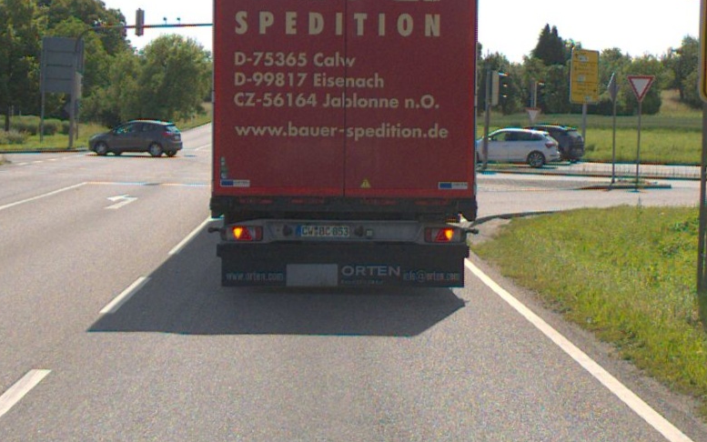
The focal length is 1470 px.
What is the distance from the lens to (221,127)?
546 inches

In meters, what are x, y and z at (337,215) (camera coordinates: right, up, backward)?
(-0.18, 0.06, -16.13)

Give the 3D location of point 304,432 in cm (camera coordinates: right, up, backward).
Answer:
(-25, -104, -762)

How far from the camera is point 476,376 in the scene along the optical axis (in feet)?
31.1

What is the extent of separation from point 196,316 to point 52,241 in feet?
26.6

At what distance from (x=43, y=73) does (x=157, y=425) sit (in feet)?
239

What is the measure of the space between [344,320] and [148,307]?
5.99 ft

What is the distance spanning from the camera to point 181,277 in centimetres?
1547

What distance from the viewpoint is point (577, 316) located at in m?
12.7

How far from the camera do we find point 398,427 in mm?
7856

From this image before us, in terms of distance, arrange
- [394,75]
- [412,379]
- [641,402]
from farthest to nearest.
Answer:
[394,75], [412,379], [641,402]

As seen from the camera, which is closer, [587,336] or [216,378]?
[216,378]

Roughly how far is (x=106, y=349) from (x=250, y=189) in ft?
12.3

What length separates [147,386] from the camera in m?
9.05

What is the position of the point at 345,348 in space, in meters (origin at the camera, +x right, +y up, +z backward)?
(-0.06, -0.88, -10.70)

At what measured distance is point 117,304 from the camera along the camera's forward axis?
13139 mm

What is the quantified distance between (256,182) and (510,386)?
207 inches

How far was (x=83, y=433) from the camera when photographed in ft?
24.9

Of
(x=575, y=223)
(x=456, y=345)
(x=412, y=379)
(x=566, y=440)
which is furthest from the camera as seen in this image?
(x=575, y=223)

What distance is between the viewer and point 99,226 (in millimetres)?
22947

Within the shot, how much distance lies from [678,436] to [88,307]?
6.67 metres

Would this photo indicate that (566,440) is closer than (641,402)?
Yes

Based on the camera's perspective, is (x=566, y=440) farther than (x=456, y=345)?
No
